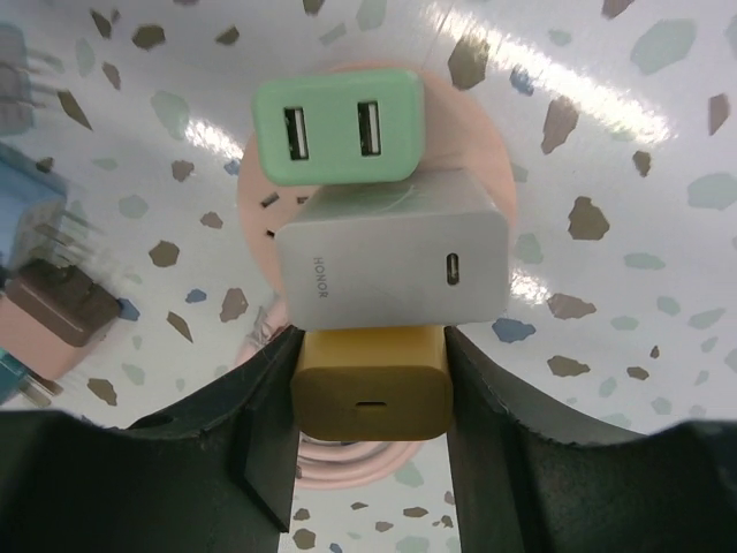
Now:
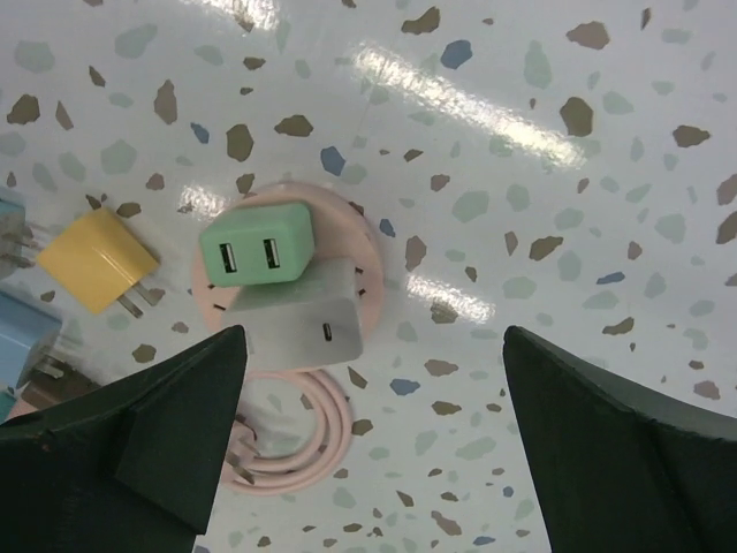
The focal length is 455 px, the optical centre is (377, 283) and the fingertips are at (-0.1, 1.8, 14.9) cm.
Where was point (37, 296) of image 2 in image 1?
[31, 163]
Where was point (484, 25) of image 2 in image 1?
out of view
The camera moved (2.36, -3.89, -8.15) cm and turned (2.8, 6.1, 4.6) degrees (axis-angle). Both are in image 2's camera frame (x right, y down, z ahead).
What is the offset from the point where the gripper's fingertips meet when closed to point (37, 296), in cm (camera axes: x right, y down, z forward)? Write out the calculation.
Match in image 1: (31, 163)
Lens distortion: small
With the camera's turn undone = (31, 163) rotated by (-2.8, -6.1, -4.6) degrees = (-57, 209)
Disparity in x = -57 − 37 = -94 px
Pixels from centre = -57 − 377 = -434 px
Depth = (focal length × move right − pixels from centre × move ahead) ÷ disparity = (455 × 2.36 − (-434) × (-8.15)) ÷ (-94) = (1073.8 − 3537.1) ÷ (-94) = -2463.3 ÷ (-94) = 26.2 cm
Right of the camera ≈ -19.9 cm
Down from the camera ≈ 0.8 cm
Offset = (right, down, depth) − fingertips = (-19.9, 0.8, 26.2) − (-0.1, 1.8, 14.9) = (-19.8, -1.0, 11.3) cm
Between the fingers? no
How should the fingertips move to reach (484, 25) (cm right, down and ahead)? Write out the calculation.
Match in image 1: out of view, so can't triangulate
Estimated depth ≈ 21.9 cm
Right of the camera ≈ 5.2 cm
Down from the camera ≈ -12.6 cm
Offset = (right, down, depth) − fingertips = (5.2, -12.6, 21.9) − (-0.1, 1.8, 14.9) = (5.3, -14.4, 7.0) cm
Between the fingers? no
